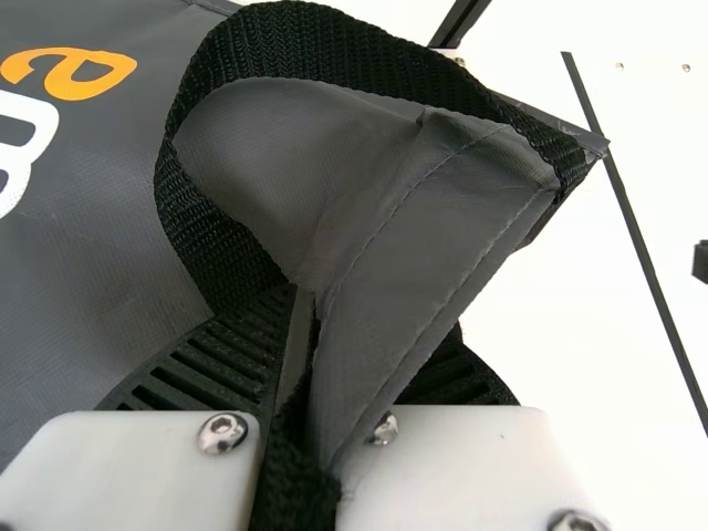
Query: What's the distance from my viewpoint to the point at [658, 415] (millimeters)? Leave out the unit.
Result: 408
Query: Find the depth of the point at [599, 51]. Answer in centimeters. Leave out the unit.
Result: 54.6
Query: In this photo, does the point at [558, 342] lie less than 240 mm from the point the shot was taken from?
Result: no
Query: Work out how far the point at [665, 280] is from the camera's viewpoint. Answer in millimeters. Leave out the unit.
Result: 459
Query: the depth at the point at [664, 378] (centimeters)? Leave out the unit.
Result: 42.1
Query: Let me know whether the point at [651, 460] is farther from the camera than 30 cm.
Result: yes
